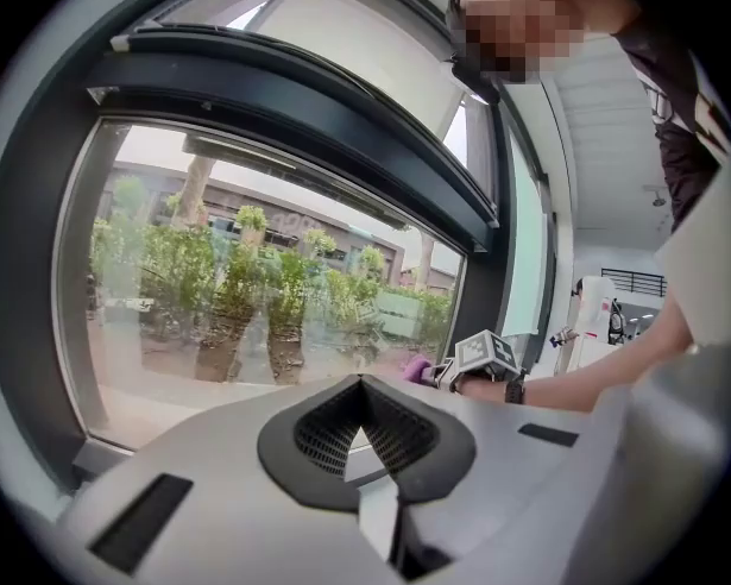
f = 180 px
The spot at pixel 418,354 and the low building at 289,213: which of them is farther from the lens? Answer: The spot at pixel 418,354
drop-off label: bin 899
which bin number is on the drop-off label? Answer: Bin 899
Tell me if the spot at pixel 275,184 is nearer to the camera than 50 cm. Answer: Yes
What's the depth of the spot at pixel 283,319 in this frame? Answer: 26.8 cm
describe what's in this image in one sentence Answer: A fisheye wrist-camera view of a gripper in front of a dark-framed window with shrubs and a building outside, while a person on the right reaches an arm with a marker cube on the wrist toward the window.
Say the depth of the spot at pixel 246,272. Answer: 23.1 cm
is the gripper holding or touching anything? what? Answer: It looks to have a light grey or white piece with a pointed top between its jaws, but I can't tell what it is.
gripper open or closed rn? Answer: The gripper's jaws look closed or nearly closed at the tips.
